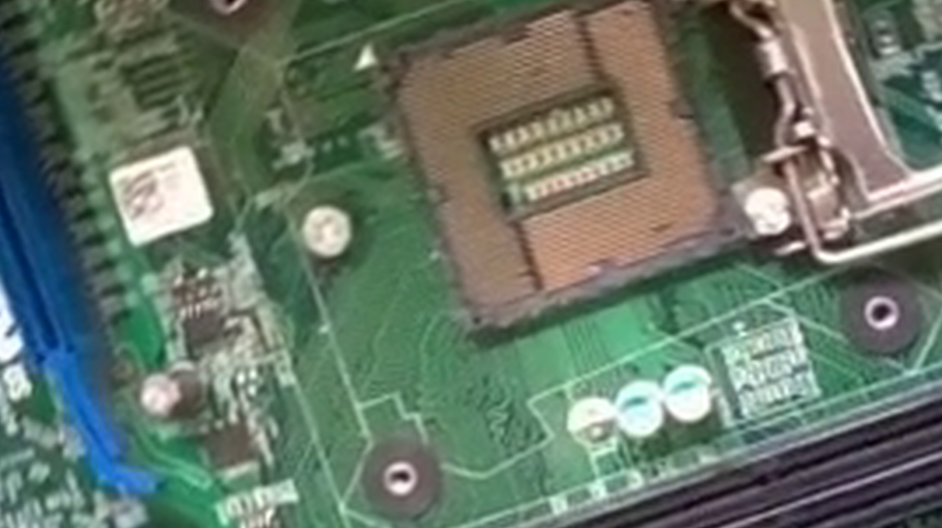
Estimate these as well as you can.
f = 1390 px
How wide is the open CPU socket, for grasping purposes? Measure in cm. A gripper closing on the open CPU socket needs an opening of about 4 centimetres.
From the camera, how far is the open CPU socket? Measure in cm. As far as I can tell, the open CPU socket is 20 centimetres from the camera.
